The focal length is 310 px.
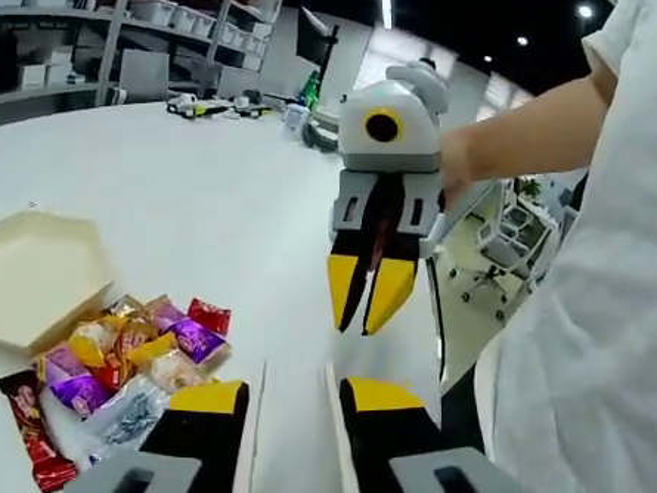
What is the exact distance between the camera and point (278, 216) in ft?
1.80

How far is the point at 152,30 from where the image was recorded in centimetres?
190.6

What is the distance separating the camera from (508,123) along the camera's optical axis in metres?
0.27

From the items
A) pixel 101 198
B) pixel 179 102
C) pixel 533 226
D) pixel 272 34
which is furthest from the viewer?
pixel 272 34

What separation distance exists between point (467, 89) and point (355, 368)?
215.87 inches

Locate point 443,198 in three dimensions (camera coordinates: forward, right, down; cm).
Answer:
(22.6, 8.9, -3.6)

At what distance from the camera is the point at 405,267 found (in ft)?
0.62

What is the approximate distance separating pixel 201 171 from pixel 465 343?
1.77m

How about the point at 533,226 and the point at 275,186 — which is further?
the point at 533,226

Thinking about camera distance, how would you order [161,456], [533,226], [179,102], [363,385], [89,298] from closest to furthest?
1. [161,456]
2. [363,385]
3. [89,298]
4. [179,102]
5. [533,226]

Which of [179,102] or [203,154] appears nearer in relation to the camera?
[203,154]

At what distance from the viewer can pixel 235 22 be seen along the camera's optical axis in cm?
321.6

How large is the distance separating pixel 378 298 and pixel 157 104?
141.0 cm

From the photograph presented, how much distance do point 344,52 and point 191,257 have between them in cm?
531.2

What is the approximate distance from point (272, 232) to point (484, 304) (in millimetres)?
2290

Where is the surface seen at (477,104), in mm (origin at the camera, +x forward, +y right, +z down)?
(4449, 2584, -2366)

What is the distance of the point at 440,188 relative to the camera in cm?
22.1

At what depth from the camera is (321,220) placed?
592 mm

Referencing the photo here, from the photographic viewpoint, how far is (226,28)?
2807 mm

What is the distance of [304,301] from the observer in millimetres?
372

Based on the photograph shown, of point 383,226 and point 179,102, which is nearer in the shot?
point 383,226

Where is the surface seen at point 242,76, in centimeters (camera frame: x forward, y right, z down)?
(283.8, -85.9, -180.0)

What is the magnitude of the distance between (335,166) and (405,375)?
32.69 inches
